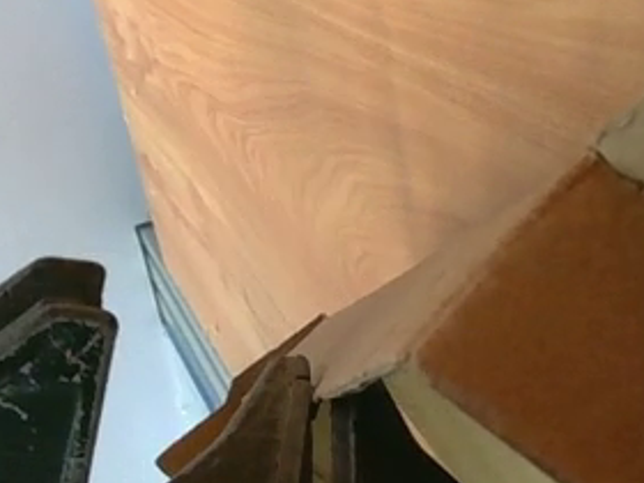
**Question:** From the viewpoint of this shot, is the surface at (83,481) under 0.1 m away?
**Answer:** no

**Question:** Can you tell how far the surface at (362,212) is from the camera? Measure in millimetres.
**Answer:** The camera is 231 mm from the surface at (362,212).

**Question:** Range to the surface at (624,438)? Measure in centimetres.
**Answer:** About 8.7 cm from the camera.

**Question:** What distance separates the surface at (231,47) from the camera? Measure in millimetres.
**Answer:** It's 296 mm away.

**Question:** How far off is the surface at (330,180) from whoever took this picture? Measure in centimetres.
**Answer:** The depth is 24.6 cm.

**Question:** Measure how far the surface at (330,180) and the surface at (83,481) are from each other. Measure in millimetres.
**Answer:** approx 104 mm

